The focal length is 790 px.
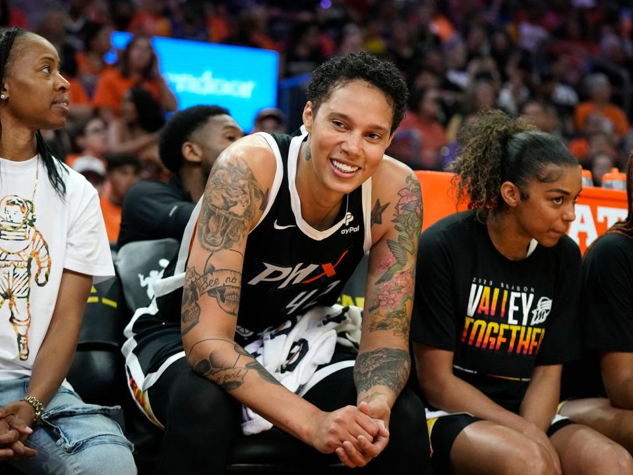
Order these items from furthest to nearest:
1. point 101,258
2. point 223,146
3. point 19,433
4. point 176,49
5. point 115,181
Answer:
point 176,49
point 115,181
point 223,146
point 101,258
point 19,433

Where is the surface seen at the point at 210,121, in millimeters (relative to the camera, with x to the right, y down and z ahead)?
(-507, -558, 3773)

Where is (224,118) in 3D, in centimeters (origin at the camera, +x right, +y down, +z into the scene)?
(-45, -58, 381)

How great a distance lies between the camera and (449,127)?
8.24m

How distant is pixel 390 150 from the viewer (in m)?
7.07

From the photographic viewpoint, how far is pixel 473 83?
847 cm

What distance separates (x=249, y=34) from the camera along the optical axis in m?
8.69

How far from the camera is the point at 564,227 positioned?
2.73 metres

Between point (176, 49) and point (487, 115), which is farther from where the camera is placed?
point (176, 49)

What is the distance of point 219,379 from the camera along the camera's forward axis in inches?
84.4

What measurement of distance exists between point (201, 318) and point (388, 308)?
591mm

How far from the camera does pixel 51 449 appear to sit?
2.17 metres

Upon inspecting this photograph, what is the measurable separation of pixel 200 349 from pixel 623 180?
253 cm

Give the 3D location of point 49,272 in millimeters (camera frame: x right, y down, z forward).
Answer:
(-822, 106, 2420)

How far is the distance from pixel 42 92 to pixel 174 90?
5041 millimetres

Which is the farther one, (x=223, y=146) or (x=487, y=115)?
(x=223, y=146)

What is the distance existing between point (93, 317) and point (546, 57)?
919 cm

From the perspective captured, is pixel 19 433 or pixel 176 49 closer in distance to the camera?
pixel 19 433

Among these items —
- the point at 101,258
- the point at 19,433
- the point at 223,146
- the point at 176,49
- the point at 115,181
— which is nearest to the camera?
the point at 19,433

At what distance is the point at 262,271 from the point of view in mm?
2463

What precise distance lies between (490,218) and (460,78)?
22.7ft

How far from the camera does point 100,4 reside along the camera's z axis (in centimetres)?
779

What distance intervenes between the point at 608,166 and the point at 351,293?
14.1 feet
